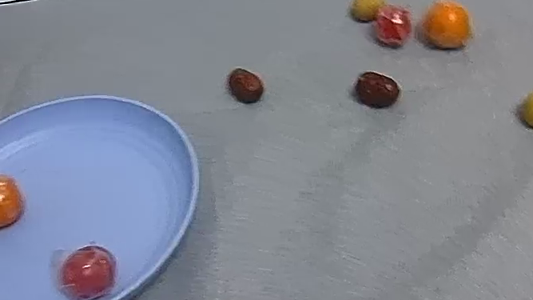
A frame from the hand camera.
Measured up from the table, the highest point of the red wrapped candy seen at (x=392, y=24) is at 0.8 in.
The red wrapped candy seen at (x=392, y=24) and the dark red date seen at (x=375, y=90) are 3.0 in apart.
